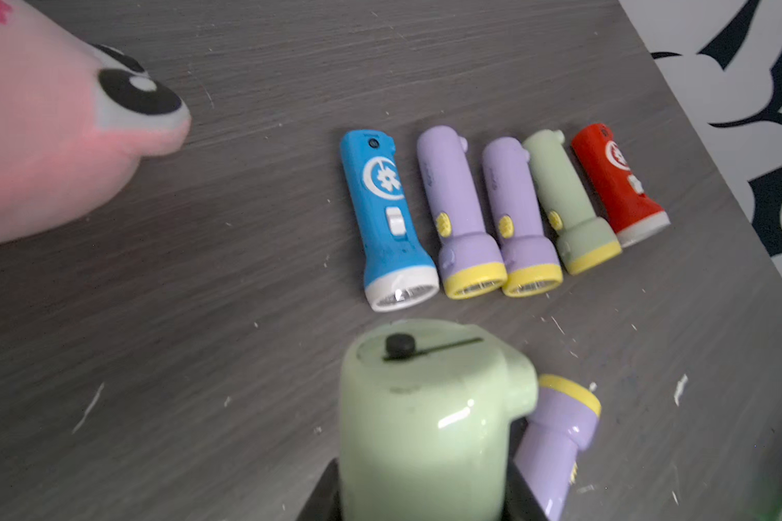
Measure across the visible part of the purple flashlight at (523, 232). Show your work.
Actual span ≈ 12.1 cm
Edge pixels: (508, 137), (534, 294)
Span in pixels = √((534 - 508)² + (294 - 137)²) = 159 px
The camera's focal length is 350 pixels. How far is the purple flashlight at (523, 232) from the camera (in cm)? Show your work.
Distance from the camera = focal length × actual span / span in pixels = 350 × 12.1 / 159 = 26.6 cm
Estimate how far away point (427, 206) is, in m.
0.278
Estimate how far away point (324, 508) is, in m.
0.075
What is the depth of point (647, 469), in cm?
29.4
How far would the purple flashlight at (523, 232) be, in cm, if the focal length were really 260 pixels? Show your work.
Distance from the camera = focal length × actual span / span in pixels = 260 × 12.1 / 159 = 19.8 cm
